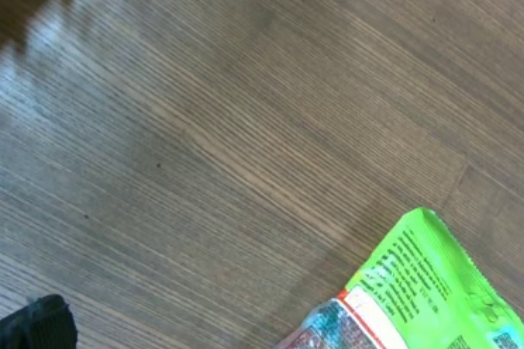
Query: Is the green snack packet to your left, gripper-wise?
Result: No.
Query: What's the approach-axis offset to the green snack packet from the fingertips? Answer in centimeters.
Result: 11.5 cm.
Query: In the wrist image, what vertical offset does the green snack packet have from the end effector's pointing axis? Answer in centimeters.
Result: Down by 13.7 cm.
